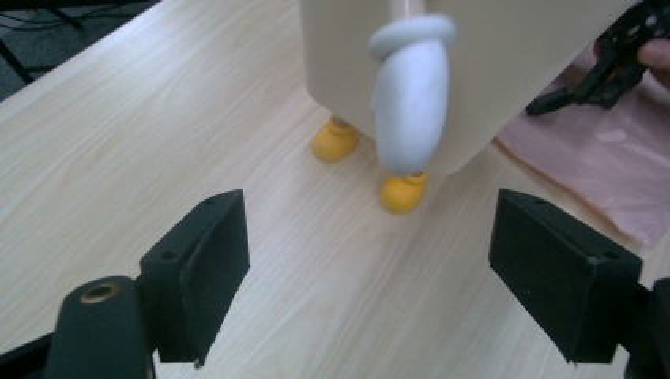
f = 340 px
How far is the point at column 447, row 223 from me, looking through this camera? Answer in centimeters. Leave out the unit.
30.5
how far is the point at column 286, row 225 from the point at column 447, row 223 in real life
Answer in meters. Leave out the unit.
0.143
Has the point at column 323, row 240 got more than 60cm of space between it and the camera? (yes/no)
No
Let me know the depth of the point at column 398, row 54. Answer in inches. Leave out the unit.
4.3
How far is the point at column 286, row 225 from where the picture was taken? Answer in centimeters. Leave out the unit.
29.4
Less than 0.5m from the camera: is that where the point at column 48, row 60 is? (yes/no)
No
